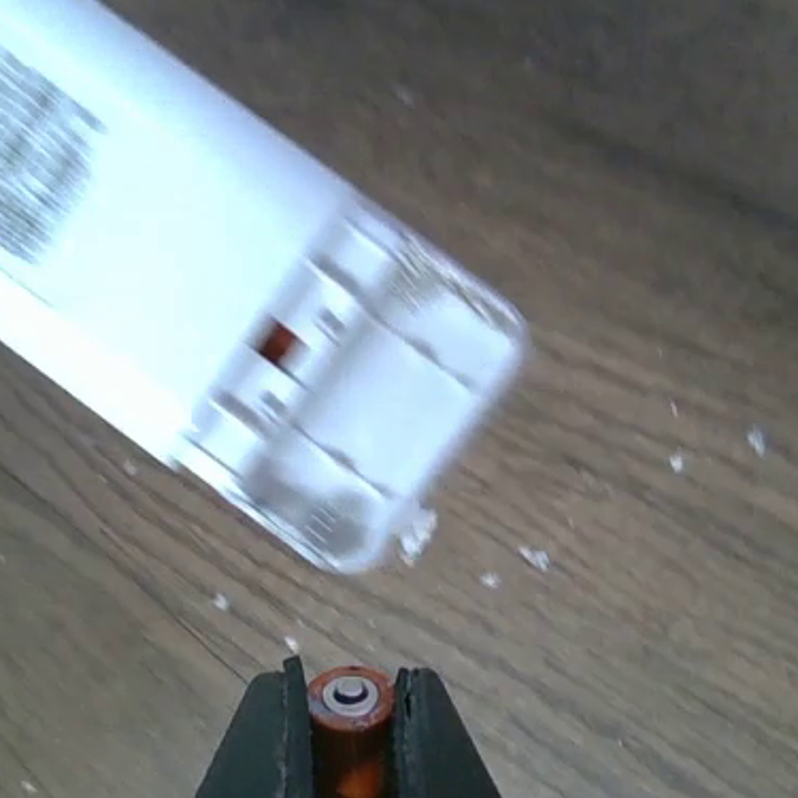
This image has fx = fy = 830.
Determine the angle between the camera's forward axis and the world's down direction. about 25°
